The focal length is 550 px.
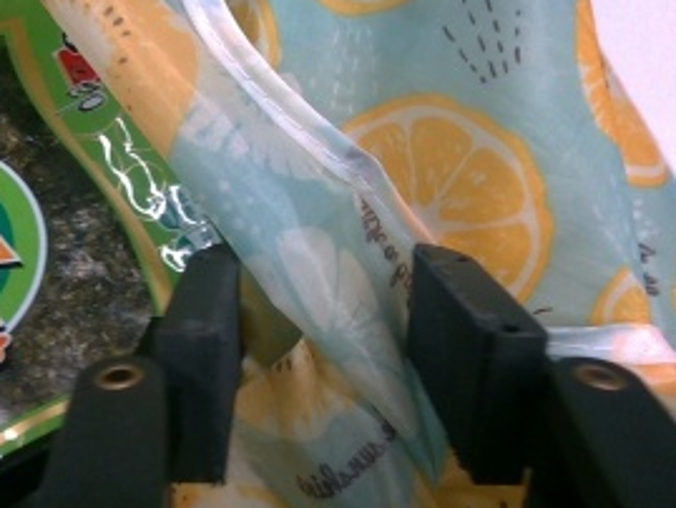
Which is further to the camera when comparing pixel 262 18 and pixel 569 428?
pixel 262 18

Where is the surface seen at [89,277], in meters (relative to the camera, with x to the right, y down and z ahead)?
(-0.050, 0.005, 0.105)

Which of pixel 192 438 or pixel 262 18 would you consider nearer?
pixel 192 438

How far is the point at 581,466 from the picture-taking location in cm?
5.9

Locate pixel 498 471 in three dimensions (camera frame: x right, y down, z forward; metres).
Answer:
(0.021, 0.029, 0.075)

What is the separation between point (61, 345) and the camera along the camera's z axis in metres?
0.10

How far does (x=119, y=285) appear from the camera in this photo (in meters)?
0.11

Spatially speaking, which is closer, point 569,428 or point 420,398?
point 569,428

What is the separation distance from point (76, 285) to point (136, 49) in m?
0.05

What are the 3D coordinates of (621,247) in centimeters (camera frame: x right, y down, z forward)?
(4.5, -0.1, 9.3)

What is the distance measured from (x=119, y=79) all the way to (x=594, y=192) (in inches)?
3.02

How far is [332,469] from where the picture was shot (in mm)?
86

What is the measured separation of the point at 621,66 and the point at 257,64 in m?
0.15

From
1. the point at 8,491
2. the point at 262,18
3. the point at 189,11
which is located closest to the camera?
the point at 8,491

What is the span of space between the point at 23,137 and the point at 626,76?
18.4 centimetres

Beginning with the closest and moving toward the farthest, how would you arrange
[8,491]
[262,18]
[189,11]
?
[8,491]
[189,11]
[262,18]

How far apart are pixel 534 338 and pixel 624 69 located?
0.16 metres

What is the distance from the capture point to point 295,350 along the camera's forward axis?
0.09 meters

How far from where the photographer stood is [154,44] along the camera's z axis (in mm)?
79

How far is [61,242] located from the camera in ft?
0.35

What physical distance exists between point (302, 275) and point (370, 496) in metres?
0.04

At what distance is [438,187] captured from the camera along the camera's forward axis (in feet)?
0.32

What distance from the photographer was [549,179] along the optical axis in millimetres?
93
